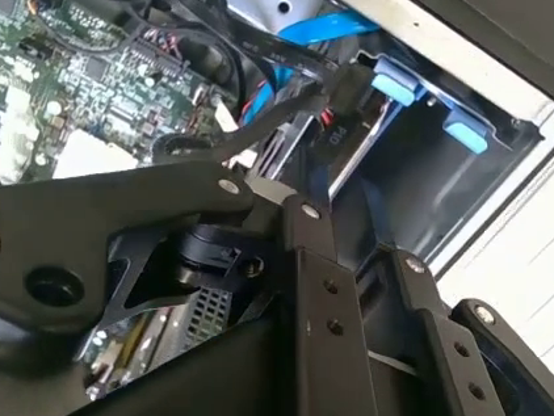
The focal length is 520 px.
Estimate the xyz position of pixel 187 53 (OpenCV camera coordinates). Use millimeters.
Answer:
(-55, -96, 325)

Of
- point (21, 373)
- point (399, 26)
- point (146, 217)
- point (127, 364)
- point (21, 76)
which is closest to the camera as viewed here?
point (21, 373)

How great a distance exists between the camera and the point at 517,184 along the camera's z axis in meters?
0.180

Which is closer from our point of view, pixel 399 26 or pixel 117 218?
pixel 117 218

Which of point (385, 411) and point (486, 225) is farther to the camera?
point (486, 225)

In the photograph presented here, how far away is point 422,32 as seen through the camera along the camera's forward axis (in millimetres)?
156

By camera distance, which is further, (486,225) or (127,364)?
(127,364)

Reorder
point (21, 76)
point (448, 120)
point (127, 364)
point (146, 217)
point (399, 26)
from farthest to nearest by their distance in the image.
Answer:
1. point (127, 364)
2. point (21, 76)
3. point (448, 120)
4. point (399, 26)
5. point (146, 217)

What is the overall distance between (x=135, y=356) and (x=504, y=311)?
0.964ft

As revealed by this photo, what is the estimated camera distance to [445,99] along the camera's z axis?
0.608 ft

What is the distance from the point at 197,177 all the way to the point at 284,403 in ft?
0.180

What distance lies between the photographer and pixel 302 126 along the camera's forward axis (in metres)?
0.205

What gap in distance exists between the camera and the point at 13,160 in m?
0.368

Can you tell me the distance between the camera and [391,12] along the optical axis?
15.4cm

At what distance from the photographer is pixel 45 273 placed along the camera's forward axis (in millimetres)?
75

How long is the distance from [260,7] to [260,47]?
0.085 meters

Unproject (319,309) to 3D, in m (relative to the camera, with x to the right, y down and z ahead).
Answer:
(0.007, 0.017, 0.089)

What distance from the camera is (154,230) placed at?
0.313 ft

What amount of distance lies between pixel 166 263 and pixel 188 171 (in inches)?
0.79

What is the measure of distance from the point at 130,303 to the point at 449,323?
6.3 centimetres

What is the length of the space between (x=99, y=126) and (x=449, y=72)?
24.7 cm

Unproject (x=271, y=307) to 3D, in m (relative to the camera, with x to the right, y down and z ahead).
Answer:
(-0.001, 0.019, 0.102)

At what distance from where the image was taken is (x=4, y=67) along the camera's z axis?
0.337m
